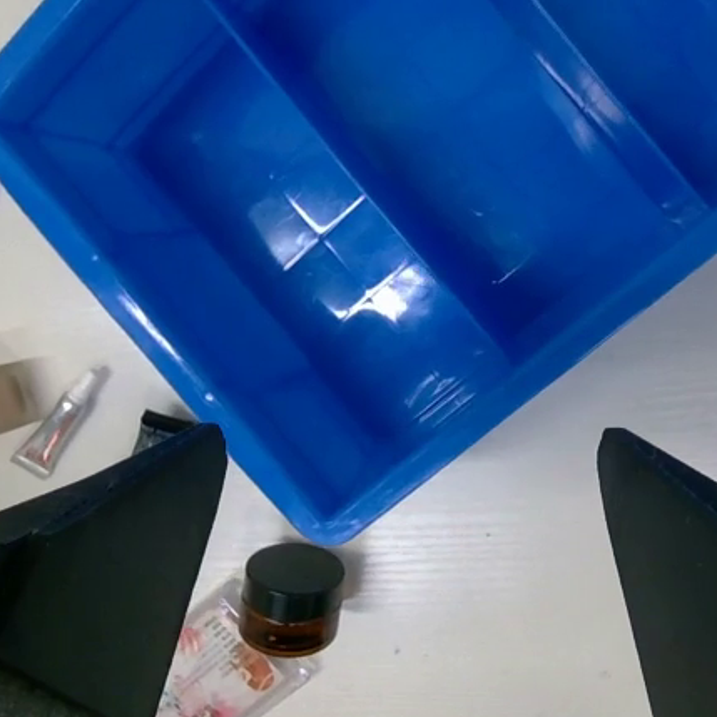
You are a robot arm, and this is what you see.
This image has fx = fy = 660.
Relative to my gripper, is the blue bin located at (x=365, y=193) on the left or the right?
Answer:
left
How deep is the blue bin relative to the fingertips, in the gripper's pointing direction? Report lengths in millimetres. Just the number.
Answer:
122
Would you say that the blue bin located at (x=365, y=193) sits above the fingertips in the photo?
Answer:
yes
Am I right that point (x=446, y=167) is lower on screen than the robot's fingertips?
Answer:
no
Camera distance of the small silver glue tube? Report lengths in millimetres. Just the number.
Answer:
331
